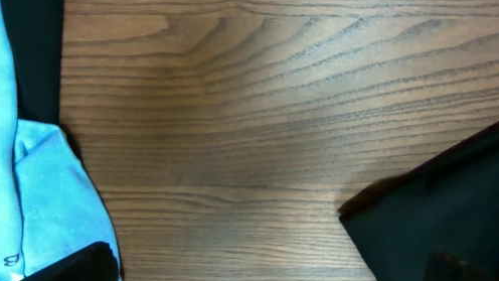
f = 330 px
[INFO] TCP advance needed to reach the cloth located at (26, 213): 4.6 inches.
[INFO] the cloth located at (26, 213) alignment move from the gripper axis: Left: 6.9 inches, down: 2.9 inches.
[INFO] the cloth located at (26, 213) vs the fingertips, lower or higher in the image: Higher.
